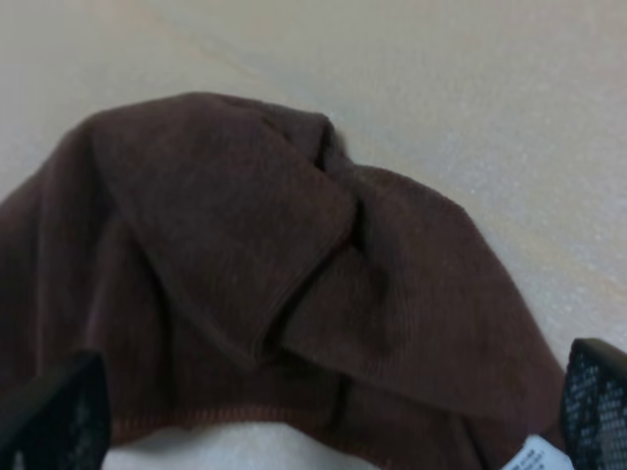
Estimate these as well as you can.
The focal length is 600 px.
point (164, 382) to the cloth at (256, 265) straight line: 6.4 cm
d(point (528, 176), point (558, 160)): 1.2 cm
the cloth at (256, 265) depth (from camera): 16.3 cm
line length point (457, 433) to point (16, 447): 14.6 cm
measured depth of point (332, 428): 20.6 cm
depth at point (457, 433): 19.7 cm
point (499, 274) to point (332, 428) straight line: 7.7 cm
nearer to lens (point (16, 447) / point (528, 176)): Point (16, 447)
